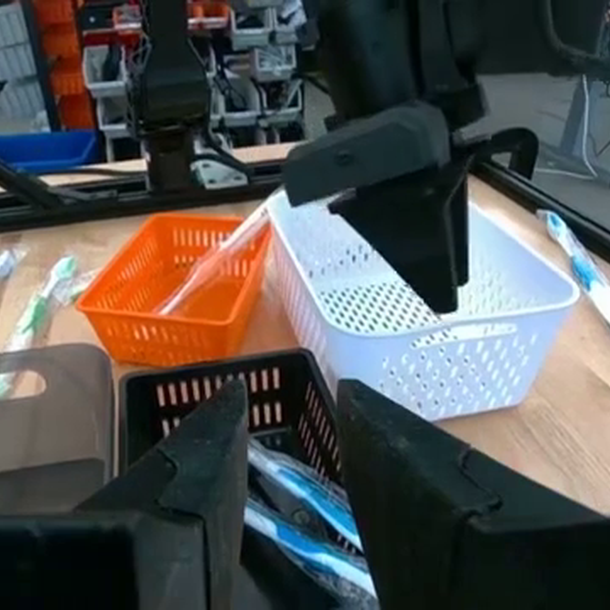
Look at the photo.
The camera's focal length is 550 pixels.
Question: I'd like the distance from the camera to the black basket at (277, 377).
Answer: 13.0 inches

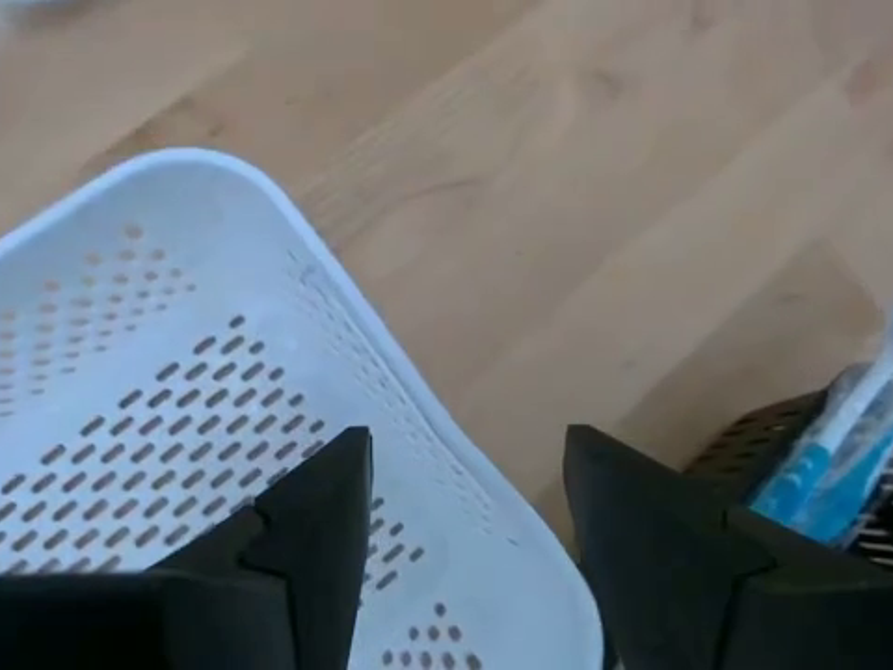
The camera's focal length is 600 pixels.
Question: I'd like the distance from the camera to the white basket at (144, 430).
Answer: 7.5 inches

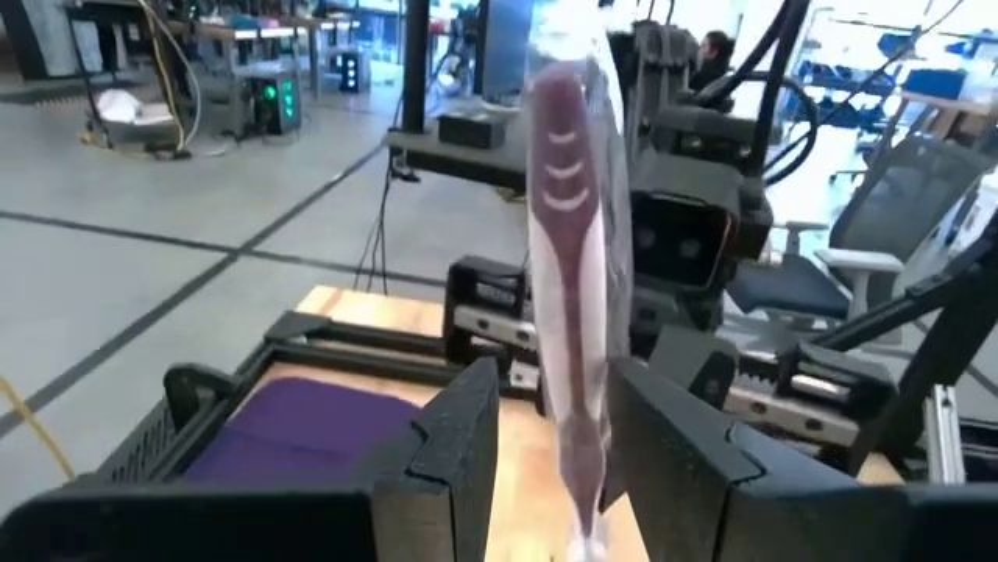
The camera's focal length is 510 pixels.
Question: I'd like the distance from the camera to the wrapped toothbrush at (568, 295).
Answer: 3.7 inches

